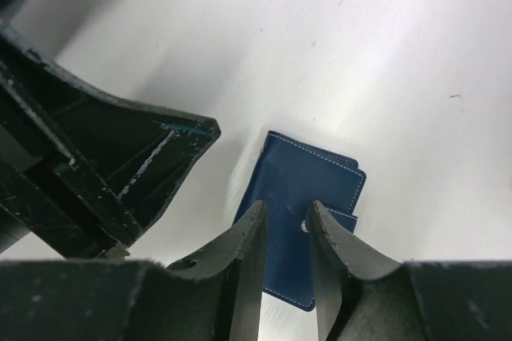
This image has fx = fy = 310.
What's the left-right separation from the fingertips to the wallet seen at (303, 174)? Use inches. Right 0.4 in.
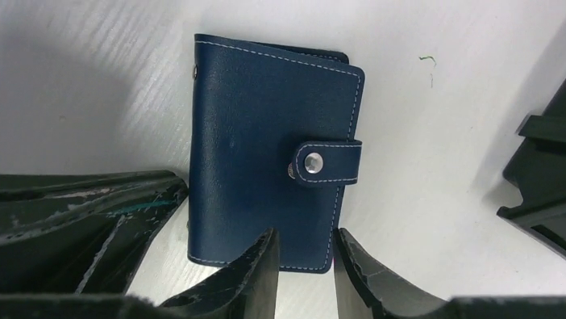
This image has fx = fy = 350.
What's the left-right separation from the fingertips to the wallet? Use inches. Left 0.5 in.
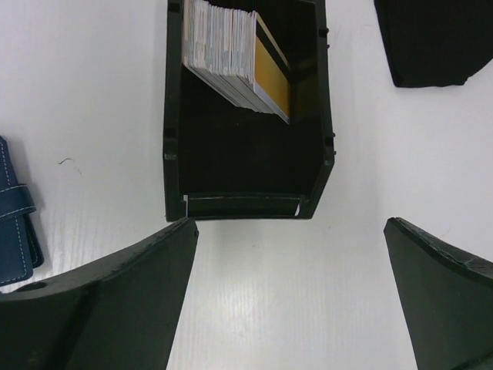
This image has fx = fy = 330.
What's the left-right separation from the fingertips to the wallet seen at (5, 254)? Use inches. Left 7.7 in.
